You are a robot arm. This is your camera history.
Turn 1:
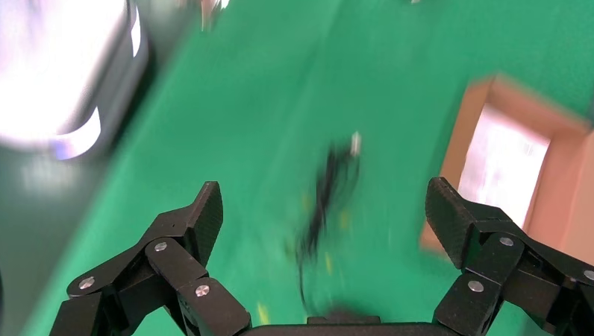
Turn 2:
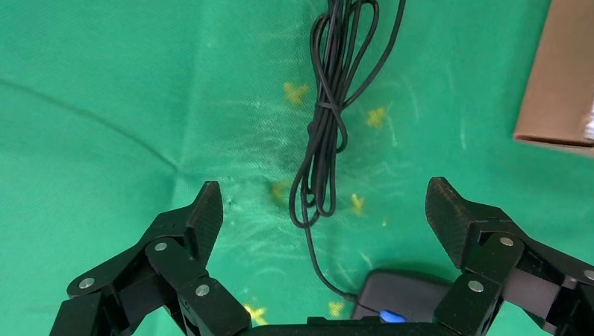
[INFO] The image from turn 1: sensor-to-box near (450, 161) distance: 43 centimetres
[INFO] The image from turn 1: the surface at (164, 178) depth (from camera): 36 centimetres
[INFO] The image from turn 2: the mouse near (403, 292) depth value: 23 centimetres
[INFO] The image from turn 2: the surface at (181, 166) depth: 18 centimetres
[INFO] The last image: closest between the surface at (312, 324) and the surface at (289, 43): The surface at (312, 324)
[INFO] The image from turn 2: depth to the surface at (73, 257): 18 centimetres
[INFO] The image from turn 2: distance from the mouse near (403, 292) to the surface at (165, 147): 19 centimetres
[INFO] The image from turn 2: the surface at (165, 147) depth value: 18 centimetres
